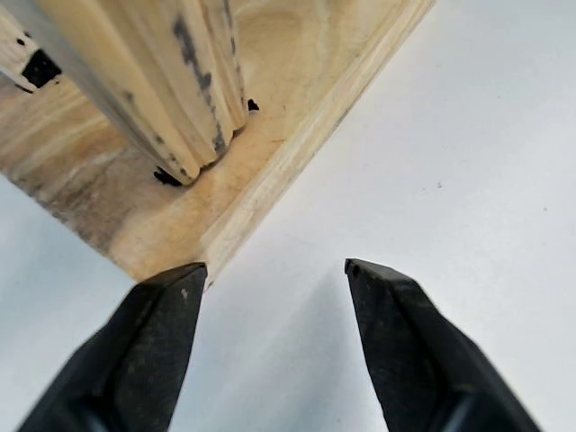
<question>Tell which is farther away: the point at (265,92) or the point at (173,229). Answer in a sentence.</question>
<answer>The farther one is the point at (265,92).</answer>
<question>Measure how far the point at (409,232) and the point at (173,229) are from each other. Answer in centimeters. Round it. Answer in a sentence.</question>
<answer>They're about 10 centimetres apart.</answer>
<question>the depth at the point at (409,232)? Answer in centimeters. Round it. Tell me briefly.</question>
<answer>12 centimetres or so.</answer>
<question>Distance of the point at (151,360) from camera < 8.6 centimetres? Write 1 for yes and 0 for no.</question>
<answer>1</answer>
<question>What margin of depth does the point at (315,82) have over the point at (550,335)? Answer in centimeters. Round it. Tell me briefly.</question>
<answer>3 centimetres behind.</answer>
<question>Estimate the camera's range to the point at (430,146). Answer in centimeters. Round it. Tell me briefly.</question>
<answer>13 centimetres from the camera.</answer>
<question>How far are the point at (151,360) and the point at (430,146) from each other? Answer in centimeters. Round it. Answer in a sentence.</question>
<answer>I'd say 14 centimetres.</answer>
